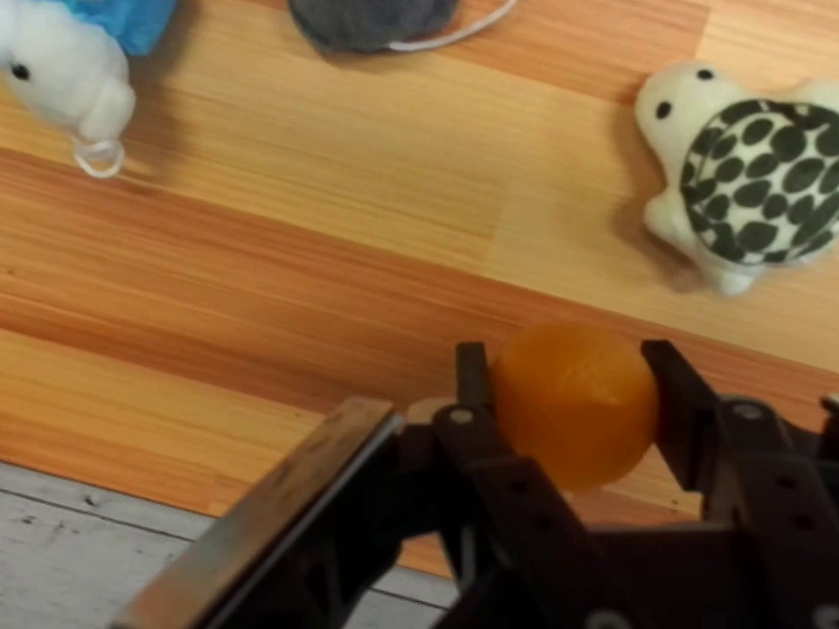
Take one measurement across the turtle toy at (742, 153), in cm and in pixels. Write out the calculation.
True size ~ 6.5 cm
Endpoints: (655, 73), (836, 238)
Size in the image = sqrt((836 - 655)**2 + (238 - 73)**2) = 245 px
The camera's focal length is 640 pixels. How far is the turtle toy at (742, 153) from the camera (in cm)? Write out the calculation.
Depth = focal length * true size / size in the image = 640 * 6.5 / 245 = 17.0 cm
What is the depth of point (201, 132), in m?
0.203
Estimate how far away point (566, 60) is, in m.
0.190
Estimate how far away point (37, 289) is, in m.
0.220
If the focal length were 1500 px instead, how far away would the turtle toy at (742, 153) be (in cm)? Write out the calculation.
Depth = focal length * true size / size in the image = 1500 * 6.5 / 245 = 39.8 cm
